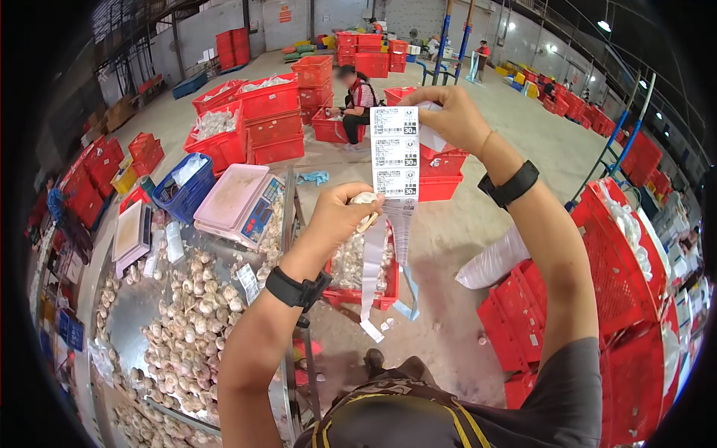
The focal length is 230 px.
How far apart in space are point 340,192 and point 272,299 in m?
0.16

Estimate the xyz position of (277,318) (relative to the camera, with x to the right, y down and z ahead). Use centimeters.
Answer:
(-11.2, 11.1, 24.1)

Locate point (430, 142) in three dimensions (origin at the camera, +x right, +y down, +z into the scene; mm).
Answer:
(82, -115, 298)

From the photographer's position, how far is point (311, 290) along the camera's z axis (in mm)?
268

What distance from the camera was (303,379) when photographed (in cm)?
113.9

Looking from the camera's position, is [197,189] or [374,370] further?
[374,370]

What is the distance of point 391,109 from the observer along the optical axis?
0.27 metres

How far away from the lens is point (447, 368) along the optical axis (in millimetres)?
1199

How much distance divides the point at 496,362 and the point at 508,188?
5.104ft

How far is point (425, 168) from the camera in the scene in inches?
70.57

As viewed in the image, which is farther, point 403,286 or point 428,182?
point 428,182

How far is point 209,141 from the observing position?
1.16 meters

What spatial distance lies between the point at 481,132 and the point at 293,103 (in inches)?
88.48

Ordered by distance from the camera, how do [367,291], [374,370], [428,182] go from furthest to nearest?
[428,182]
[374,370]
[367,291]

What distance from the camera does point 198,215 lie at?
0.72 m

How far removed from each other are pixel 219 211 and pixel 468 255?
72.52 inches

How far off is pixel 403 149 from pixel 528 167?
0.529ft

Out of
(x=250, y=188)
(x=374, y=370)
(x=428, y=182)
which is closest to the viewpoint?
(x=250, y=188)

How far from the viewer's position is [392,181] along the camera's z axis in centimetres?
30.7

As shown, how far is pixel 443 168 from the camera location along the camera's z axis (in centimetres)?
183.5

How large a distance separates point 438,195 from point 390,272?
938 mm

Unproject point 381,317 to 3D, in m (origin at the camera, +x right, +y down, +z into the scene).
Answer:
(0.066, 0.606, 1.431)

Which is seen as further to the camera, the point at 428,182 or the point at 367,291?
the point at 428,182
